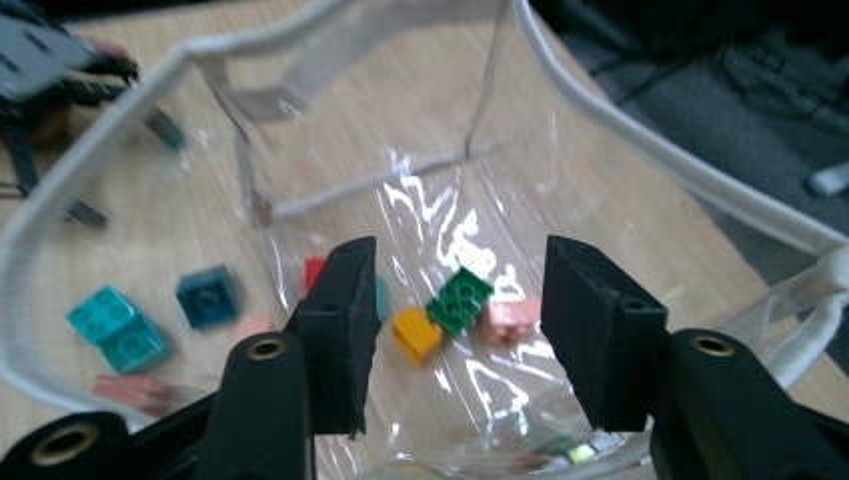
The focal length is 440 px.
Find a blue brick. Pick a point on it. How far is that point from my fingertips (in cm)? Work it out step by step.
Where the fingertips would meet: pixel (458, 265), depth ≈ 11.2 cm
Blue brick: pixel (205, 293), depth ≈ 29.8 cm
Forward = object depth - fingertip depth = 29.8 - 11.2 = 18.6 cm
Right of the fingertips ≈ -15.9 cm
Down from the fingertips ≈ 3.0 cm
Total distance = sqrt(forward^2 + right^2 + down^2) = sqrt(18.6^2 + (-15.9)^2 + 3.0^2) = 24.7 cm
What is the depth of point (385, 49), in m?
0.468
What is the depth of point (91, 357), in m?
0.291
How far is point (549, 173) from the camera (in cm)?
40.9
